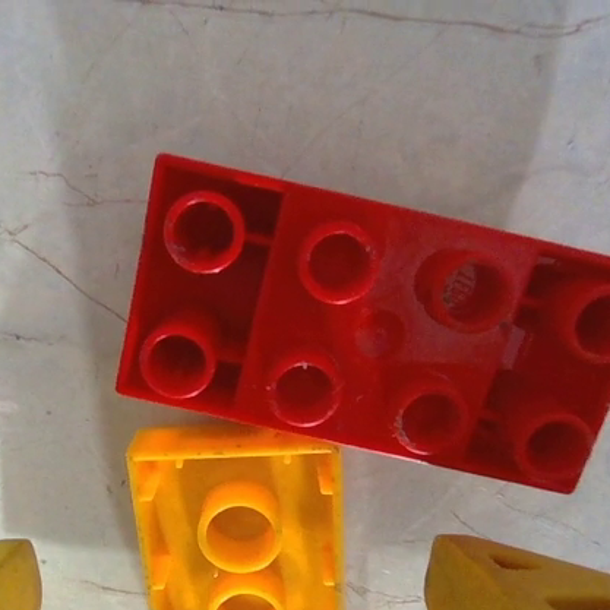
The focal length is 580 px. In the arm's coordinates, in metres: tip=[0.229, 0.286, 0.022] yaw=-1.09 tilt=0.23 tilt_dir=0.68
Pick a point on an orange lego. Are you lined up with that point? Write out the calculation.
Orange lego: pixel (237, 556)
Spot straight below the gripper: (232, 569)
Offset right in the picture: about 0.001 m
Offset up in the picture: about 0.003 m
Picture right, in the arm's axes = (cos(yaw), sin(yaw)) = (cos(-1.09), sin(-1.09)) = (0.462, -0.887)
Picture up, in the arm's axes = (-sin(yaw), cos(yaw)) = (0.887, 0.462)
Move = offset right * picture right + offset up * picture up = 0.001 * (0.462, -0.887) + 0.003 * (0.887, 0.462) = (0.003, 0.000) m
New position = tip + move = (0.229, 0.286) + (0.003, 0.000) = (0.232, 0.286) m
Length of the move = sqrt(0.003^2 + 0.000^2) = 0.003 m
Lined up (within 0.02 m)? 0.003 < 0.02, so yes
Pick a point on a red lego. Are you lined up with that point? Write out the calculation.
Red lego: pixel (383, 344)
Spot straight below the gripper: (232, 569)
Offset right in the picture: about 0.020 m
Offset up in the picture: about 0.040 m
Picture right, in the arm's axes = (cos(yaw), sin(yaw)) = (cos(-1.09), sin(-1.09)) = (0.462, -0.887)
Picture up, in the arm's axes = (-sin(yaw), cos(yaw)) = (0.887, 0.462)
Move = offset right * picture right + offset up * picture up = 0.020 * (0.462, -0.887) + 0.040 * (0.887, 0.462) = (0.045, 0.001) m
New position = tip + move = (0.229, 0.286) + (0.045, 0.001) = (0.274, 0.287) m
Length of the move = sqrt(0.045^2 + 0.001^2) = 0.045 m
Lined up (within 0.02 m)? 0.045 >= 0.02, so no
